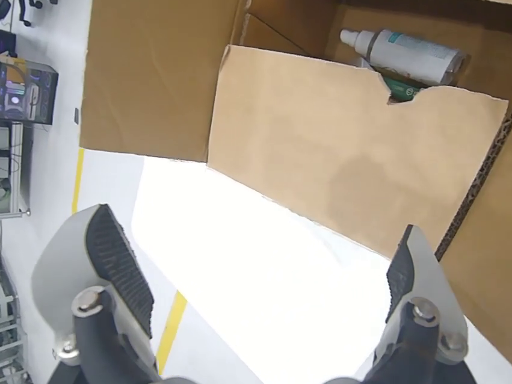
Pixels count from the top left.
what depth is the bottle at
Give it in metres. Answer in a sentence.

The distance from the camera to the bottle is 0.299 meters.

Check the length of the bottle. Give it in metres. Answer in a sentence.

Along its longest axis, the bottle measures 0.142 meters.

